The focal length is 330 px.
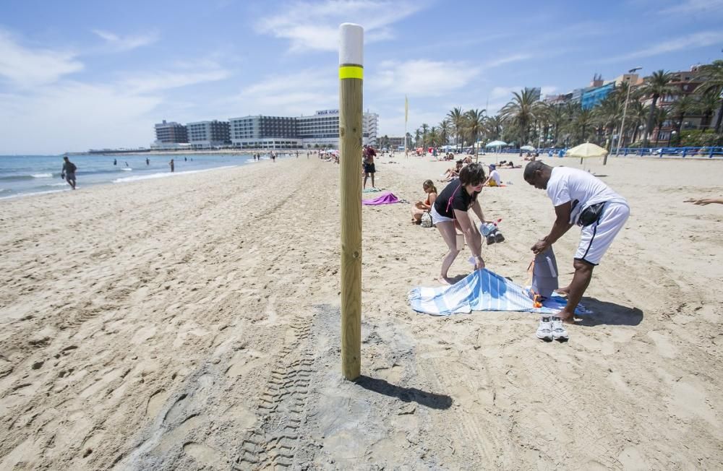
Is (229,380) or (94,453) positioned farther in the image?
(229,380)

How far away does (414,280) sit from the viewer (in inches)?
170

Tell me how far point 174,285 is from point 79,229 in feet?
16.3

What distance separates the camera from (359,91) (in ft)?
6.49

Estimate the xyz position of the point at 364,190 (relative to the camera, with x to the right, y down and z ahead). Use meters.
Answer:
(0.09, -1.64, 12.12)

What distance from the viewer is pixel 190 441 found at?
79.1 inches

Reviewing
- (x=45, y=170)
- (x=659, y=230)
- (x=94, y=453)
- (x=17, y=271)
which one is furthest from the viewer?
(x=45, y=170)

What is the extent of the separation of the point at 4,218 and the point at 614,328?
13048mm

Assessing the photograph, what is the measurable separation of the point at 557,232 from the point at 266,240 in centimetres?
482

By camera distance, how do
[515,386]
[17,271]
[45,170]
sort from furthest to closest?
[45,170], [17,271], [515,386]

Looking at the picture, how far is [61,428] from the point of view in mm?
2150

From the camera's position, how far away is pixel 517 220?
7.64 meters

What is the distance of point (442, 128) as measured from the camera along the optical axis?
79.7 m

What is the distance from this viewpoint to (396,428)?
2092 mm

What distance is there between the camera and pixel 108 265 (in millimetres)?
5027

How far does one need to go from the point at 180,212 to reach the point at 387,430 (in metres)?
8.88

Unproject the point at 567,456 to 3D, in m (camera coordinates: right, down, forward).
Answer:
(1.16, 1.24, 1.88)

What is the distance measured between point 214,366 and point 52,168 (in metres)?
55.9

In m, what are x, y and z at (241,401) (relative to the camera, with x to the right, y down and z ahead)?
(-0.83, 1.15, 2.31)

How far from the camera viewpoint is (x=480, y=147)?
58.2 m

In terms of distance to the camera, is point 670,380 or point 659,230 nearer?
point 670,380

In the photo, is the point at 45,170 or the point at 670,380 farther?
the point at 45,170

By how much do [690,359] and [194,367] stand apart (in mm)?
3968
